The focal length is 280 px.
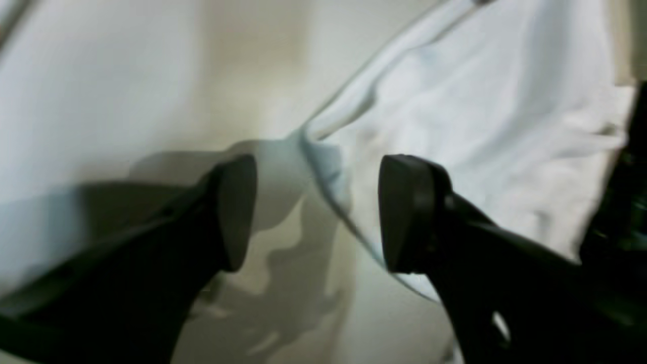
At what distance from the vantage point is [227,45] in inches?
3.85

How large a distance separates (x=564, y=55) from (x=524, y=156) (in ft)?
0.322

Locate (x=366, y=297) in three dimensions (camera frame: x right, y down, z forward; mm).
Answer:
(25, 76, 185)

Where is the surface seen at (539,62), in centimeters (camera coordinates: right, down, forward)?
(17.6, -10.3, 22.7)

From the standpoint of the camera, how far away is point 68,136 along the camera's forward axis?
8.0 centimetres

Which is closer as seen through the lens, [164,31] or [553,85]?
[164,31]

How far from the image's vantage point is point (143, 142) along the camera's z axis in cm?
9.1

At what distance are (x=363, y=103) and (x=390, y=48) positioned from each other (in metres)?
0.031

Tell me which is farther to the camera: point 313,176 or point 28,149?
point 313,176

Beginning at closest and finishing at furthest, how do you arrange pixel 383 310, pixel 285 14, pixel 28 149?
pixel 28 149, pixel 285 14, pixel 383 310

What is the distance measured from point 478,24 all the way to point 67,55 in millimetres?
204

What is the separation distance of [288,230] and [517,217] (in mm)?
273

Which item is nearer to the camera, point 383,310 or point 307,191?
point 307,191

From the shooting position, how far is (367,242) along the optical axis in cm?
16.9

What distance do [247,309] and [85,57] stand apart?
0.116 metres

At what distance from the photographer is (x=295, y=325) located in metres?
0.154

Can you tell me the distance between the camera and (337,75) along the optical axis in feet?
0.413

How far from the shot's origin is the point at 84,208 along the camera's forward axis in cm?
8.7

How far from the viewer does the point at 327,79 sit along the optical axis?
123 millimetres

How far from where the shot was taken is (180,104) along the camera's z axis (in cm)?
9.4

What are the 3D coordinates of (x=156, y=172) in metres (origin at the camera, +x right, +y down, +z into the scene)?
(-0.060, -0.004, 0.096)

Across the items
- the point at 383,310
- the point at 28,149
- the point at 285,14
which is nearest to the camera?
the point at 28,149

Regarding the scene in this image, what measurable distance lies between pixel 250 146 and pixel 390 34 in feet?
0.294
